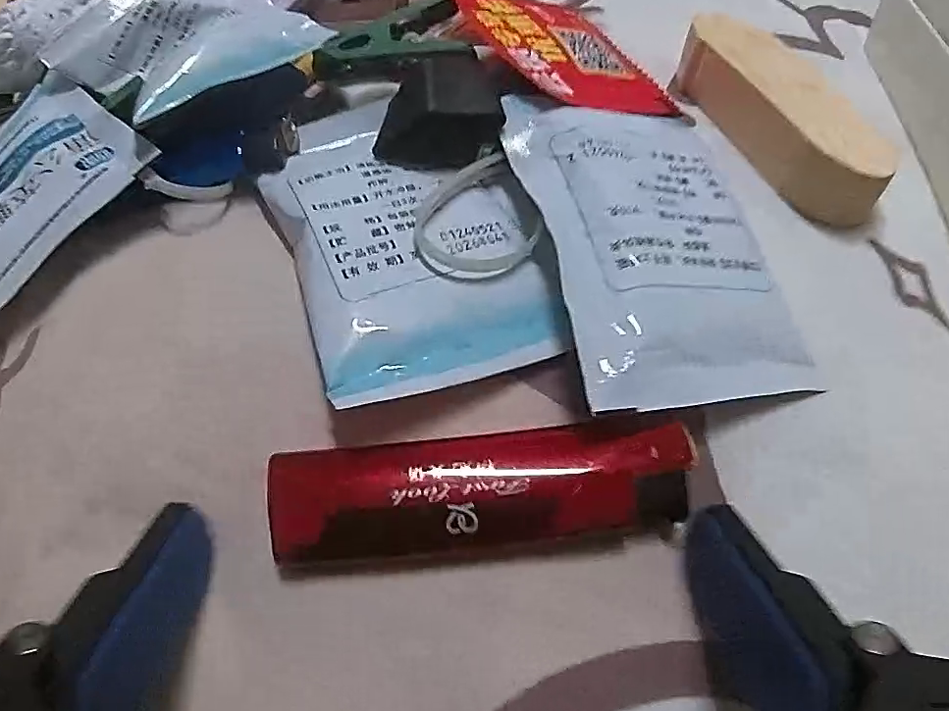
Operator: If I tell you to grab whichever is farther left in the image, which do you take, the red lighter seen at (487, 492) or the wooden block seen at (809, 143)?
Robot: the red lighter
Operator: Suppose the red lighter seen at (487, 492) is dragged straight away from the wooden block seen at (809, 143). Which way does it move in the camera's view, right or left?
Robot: left
